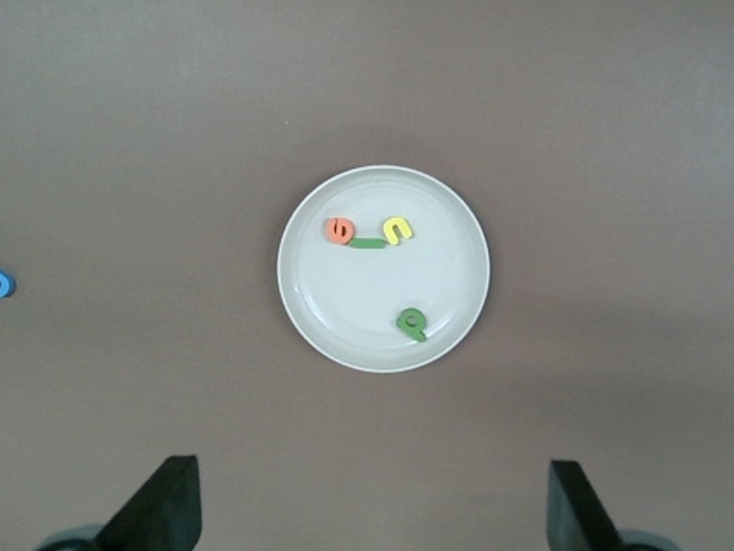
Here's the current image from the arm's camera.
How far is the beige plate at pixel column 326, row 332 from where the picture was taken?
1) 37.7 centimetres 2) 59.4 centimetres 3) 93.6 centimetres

2)

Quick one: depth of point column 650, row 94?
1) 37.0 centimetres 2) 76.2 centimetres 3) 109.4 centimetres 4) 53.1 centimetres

4)

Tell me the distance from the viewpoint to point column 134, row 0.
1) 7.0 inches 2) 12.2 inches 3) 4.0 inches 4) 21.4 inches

4)

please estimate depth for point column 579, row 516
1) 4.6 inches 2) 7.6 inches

1)

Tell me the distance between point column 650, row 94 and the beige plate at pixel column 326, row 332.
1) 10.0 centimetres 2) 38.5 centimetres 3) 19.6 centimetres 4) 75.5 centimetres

2)

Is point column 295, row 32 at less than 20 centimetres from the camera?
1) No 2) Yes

1)

